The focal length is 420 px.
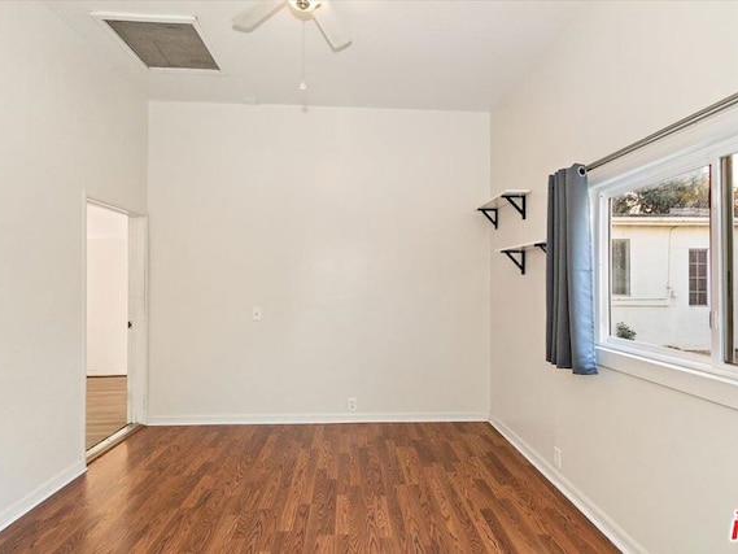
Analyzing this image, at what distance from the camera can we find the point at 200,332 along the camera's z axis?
4.03 metres

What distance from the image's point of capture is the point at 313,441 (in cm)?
358

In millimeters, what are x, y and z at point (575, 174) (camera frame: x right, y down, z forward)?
(1179, -585, 2371)

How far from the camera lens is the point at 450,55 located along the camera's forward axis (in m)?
3.12

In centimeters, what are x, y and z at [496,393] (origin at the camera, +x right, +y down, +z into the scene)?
(121, 111, 397)

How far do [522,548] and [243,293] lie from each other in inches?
119

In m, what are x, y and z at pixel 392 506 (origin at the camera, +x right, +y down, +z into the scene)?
(0.14, 1.39, 2.53)

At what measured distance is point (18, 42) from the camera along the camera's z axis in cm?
247

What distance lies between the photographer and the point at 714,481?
1.58 metres

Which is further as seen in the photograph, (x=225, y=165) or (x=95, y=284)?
(x=95, y=284)

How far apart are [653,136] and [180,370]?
13.3ft

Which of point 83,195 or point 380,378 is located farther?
point 380,378

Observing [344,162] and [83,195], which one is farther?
[344,162]

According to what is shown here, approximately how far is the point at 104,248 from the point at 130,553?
203 inches

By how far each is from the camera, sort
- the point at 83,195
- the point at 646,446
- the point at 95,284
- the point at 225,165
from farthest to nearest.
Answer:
1. the point at 95,284
2. the point at 225,165
3. the point at 83,195
4. the point at 646,446

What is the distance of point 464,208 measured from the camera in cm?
419

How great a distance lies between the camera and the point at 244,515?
245 centimetres

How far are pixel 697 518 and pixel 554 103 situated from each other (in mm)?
2499

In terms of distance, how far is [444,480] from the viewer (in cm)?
286

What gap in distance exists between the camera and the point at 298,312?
161 inches

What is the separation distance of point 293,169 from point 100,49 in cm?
170

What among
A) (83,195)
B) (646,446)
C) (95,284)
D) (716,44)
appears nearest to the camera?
(716,44)

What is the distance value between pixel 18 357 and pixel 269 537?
1.76 metres
